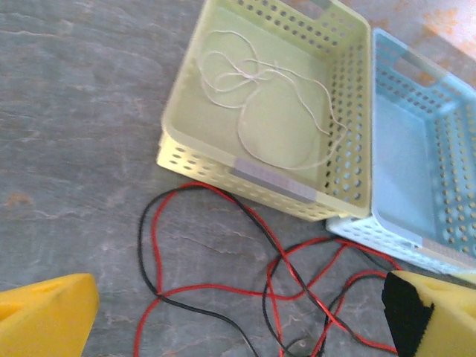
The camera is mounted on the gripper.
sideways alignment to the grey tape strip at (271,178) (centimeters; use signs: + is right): 2.7
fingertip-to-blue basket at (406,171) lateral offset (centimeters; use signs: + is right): 25.6
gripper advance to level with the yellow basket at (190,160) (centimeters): 17.7
